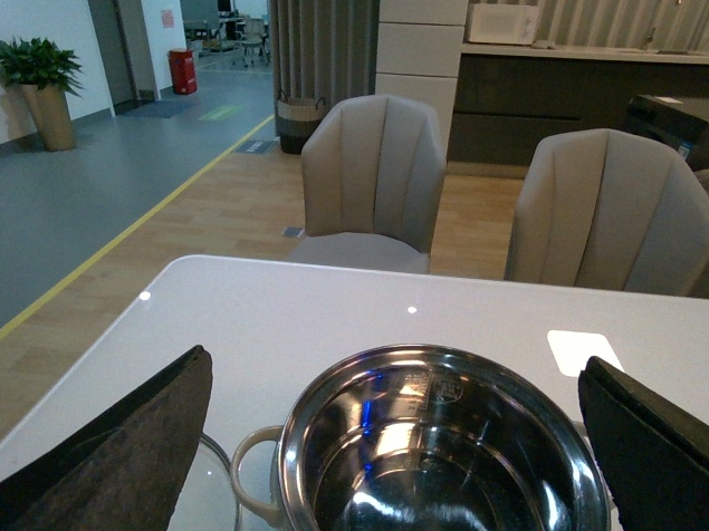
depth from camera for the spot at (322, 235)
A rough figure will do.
Approximately 160 cm
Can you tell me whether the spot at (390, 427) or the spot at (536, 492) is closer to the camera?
The spot at (536, 492)
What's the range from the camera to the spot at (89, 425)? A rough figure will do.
Approximately 7 cm
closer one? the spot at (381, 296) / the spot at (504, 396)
The spot at (504, 396)
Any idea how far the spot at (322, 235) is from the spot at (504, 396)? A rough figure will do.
Approximately 126 cm
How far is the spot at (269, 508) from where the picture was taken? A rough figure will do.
Approximately 30 cm
